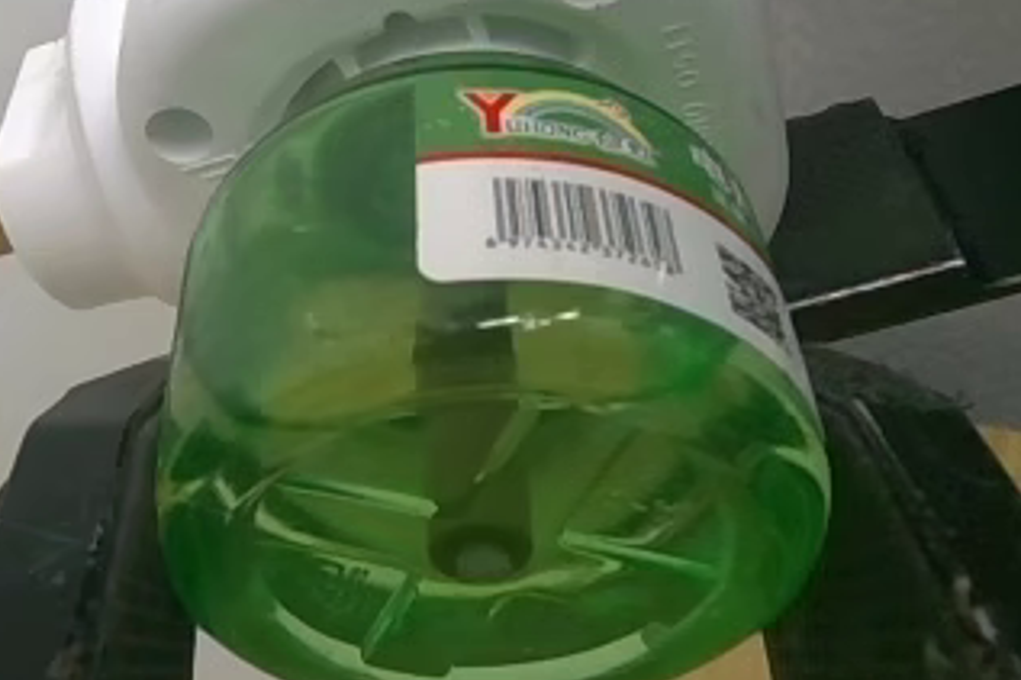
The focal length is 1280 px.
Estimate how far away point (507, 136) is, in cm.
7.5
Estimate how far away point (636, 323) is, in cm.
6.6
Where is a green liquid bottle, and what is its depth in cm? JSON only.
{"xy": [487, 459], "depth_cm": 7.0}
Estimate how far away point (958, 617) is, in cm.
6.6
